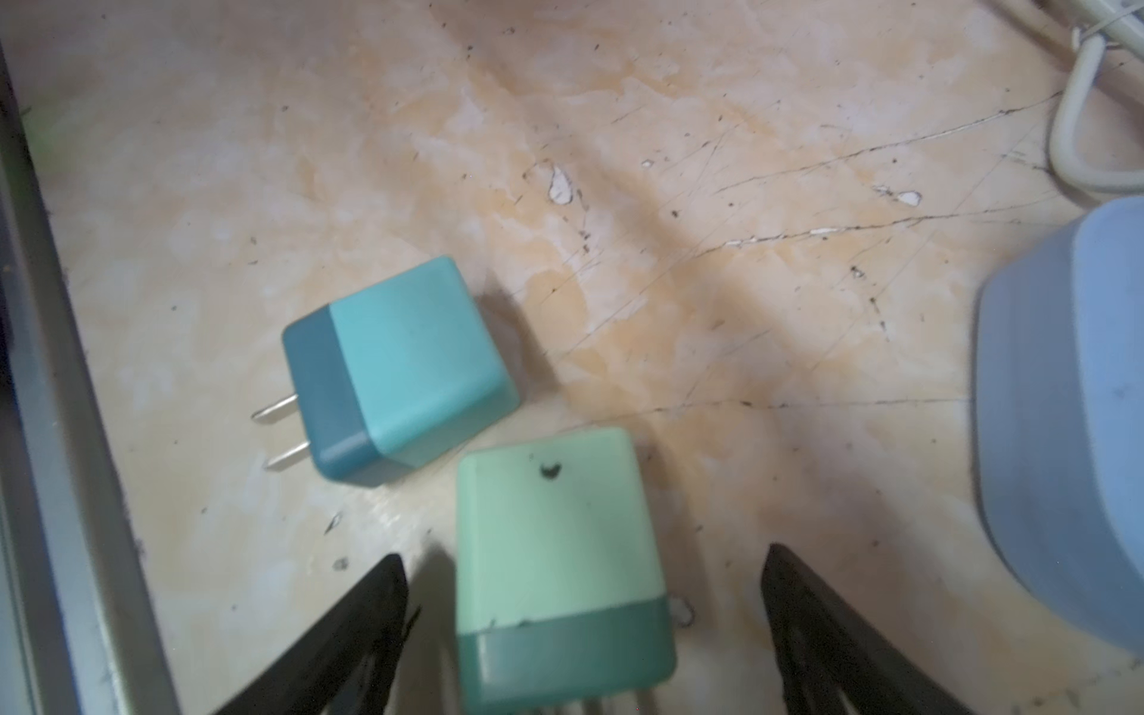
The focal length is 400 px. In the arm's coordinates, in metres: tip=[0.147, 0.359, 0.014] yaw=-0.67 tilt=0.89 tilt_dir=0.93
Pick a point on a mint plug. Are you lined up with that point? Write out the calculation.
Mint plug: at (557, 544)
Going straight down, the gripper lands at: (578, 580)
Offset right in the image ≈ -0.003 m
Offset up in the image ≈ 0.007 m
Image right, in the arm's axes = (cos(yaw), sin(yaw)) = (cos(-0.67), sin(-0.67)) = (0.784, -0.621)
Image up, in the arm's axes = (-sin(yaw), cos(yaw)) = (0.621, 0.784)
Move = offset right × image right + offset up × image up = -0.003 × (0.784, -0.621) + 0.007 × (0.621, 0.784) = (0.002, 0.007) m
Target = tip + move = (0.147, 0.359) + (0.002, 0.007) = (0.149, 0.366) m
Length of the move = √(0.002² + 0.007²) = 0.007 m
Lined up (within 0.02 m)? 0.007 < 0.02, so yes
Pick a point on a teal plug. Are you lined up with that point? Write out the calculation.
Teal plug: at (403, 371)
Going straight down, the gripper lands at: (578, 580)
Offset right in the image ≈ -0.039 m
Offset up in the image ≈ 0.040 m
Image right, in the arm's axes = (cos(yaw), sin(yaw)) = (cos(-0.67), sin(-0.67)) = (0.784, -0.621)
Image up, in the arm's axes = (-sin(yaw), cos(yaw)) = (0.621, 0.784)
Move = offset right × image right + offset up × image up = -0.039 × (0.784, -0.621) + 0.040 × (0.621, 0.784) = (-0.006, 0.056) m
Target = tip + move = (0.147, 0.359) + (-0.006, 0.056) = (0.141, 0.415) m
Length of the move = √((-0.006)² + 0.056²) = 0.056 m
Lined up (within 0.02 m)? 0.056 ≥ 0.02, so no
